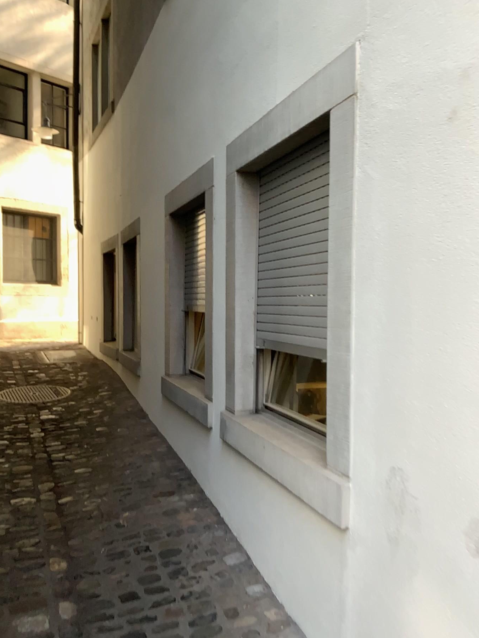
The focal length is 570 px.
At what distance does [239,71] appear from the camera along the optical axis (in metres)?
2.66

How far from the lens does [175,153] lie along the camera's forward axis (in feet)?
12.6

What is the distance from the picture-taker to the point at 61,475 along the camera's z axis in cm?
344

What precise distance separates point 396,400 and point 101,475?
2.42m

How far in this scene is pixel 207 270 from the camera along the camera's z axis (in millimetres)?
3149

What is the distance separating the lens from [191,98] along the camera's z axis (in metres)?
3.47

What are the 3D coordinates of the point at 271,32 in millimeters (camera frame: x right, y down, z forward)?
(128, -1156, 2295)

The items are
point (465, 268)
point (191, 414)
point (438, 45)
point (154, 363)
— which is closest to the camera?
point (465, 268)

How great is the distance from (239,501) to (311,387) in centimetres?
72

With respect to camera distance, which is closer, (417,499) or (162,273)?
(417,499)

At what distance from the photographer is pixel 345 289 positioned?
1.73 m

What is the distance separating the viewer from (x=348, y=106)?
5.57 ft

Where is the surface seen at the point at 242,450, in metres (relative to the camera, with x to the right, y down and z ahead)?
(0.01, 0.61, 2.61)

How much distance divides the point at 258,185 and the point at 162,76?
6.94 feet

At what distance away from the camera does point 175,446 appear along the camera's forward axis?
3.75 meters

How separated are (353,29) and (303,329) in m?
1.06

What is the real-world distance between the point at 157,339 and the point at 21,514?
5.70 ft

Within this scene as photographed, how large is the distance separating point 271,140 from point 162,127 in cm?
219

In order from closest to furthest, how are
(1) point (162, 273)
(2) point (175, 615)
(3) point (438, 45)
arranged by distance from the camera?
1. (3) point (438, 45)
2. (2) point (175, 615)
3. (1) point (162, 273)

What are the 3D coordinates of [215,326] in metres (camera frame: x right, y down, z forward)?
(-0.13, 0.04, 2.97)

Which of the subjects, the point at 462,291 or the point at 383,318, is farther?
the point at 383,318

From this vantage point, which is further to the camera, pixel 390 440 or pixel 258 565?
pixel 258 565

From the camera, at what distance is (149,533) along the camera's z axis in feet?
8.92
